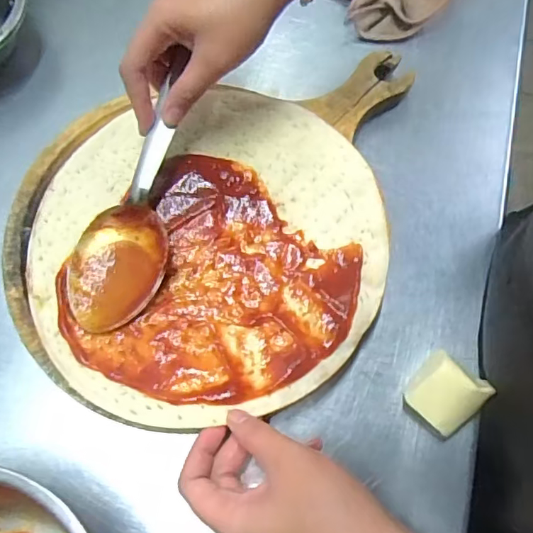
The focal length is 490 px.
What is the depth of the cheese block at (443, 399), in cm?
32.8
